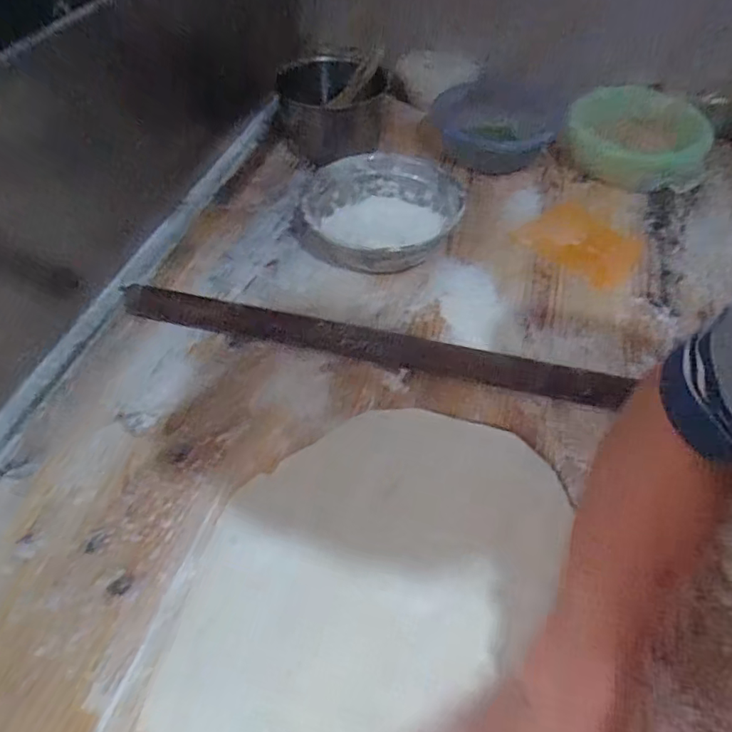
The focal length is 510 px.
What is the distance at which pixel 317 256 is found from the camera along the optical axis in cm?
65.3

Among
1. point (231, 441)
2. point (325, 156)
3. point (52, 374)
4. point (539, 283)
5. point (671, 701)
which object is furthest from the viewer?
point (325, 156)

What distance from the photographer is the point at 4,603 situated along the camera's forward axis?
401mm

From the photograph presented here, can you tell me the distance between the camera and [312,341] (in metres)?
0.54

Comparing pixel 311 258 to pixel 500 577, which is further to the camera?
pixel 311 258

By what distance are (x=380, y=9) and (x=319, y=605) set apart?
858 mm

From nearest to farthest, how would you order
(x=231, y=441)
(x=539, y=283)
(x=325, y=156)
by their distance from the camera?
(x=231, y=441)
(x=539, y=283)
(x=325, y=156)

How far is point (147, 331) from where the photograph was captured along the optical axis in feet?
1.90

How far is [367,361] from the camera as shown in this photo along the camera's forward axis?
0.54m

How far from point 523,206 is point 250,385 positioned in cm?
47.6

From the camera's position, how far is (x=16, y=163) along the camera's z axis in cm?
62.6

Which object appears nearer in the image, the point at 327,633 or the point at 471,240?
the point at 327,633

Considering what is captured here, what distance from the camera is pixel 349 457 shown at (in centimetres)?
47.7

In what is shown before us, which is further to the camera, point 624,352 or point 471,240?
point 471,240

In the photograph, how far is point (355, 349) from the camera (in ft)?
1.76

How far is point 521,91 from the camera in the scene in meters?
0.89

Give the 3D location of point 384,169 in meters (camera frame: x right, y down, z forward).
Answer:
(0.025, -0.265, 0.687)

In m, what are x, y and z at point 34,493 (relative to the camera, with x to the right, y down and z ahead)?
(-0.293, 0.113, 0.456)

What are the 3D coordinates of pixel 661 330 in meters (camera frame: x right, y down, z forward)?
(0.336, -0.040, 0.578)

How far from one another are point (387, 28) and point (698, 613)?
0.92 m

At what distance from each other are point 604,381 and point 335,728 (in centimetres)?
37.5

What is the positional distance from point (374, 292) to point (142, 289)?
263 millimetres

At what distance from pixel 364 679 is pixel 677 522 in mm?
243
